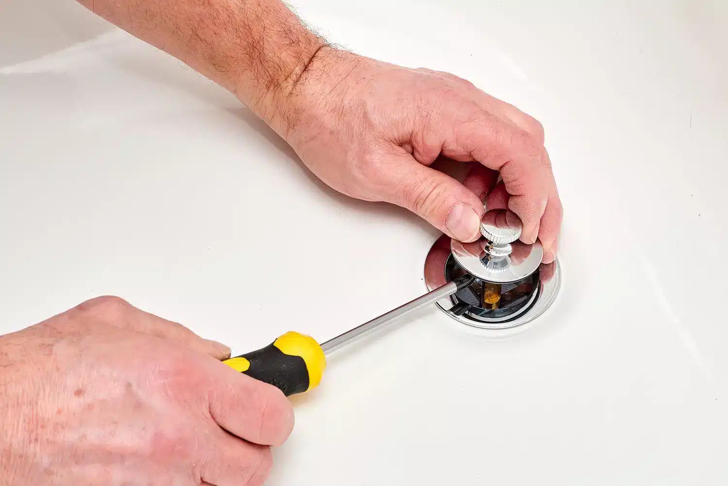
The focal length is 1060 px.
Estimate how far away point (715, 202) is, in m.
0.601
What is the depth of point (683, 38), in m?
0.619
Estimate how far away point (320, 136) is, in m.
0.655
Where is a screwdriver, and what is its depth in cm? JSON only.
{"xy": [310, 356], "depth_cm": 54.7}
